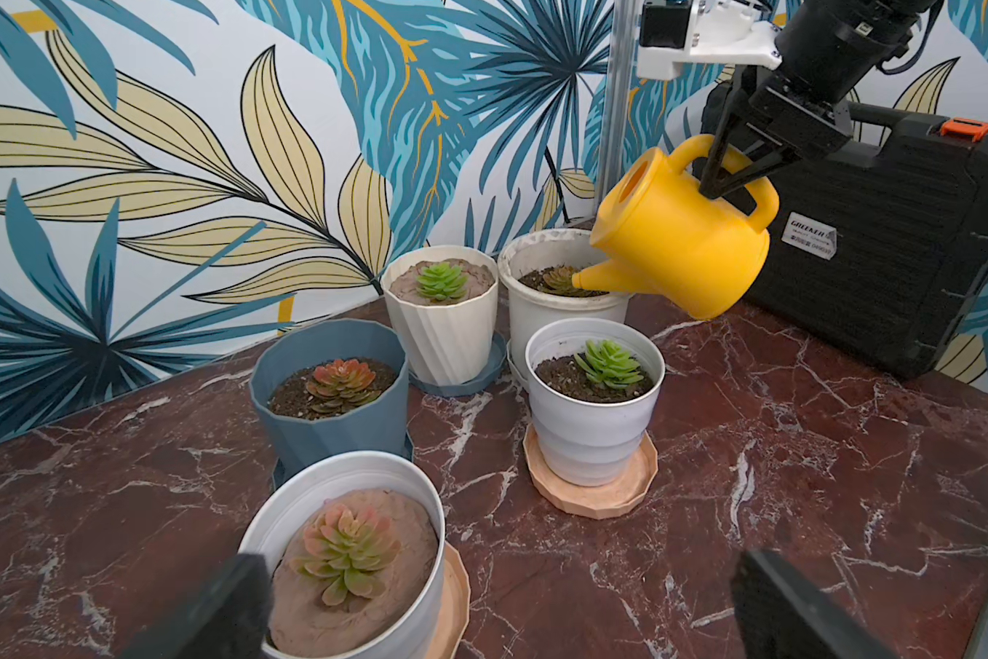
From the end effector fingertips to the yellow watering can located at (679, 235) it is 34.3 cm.
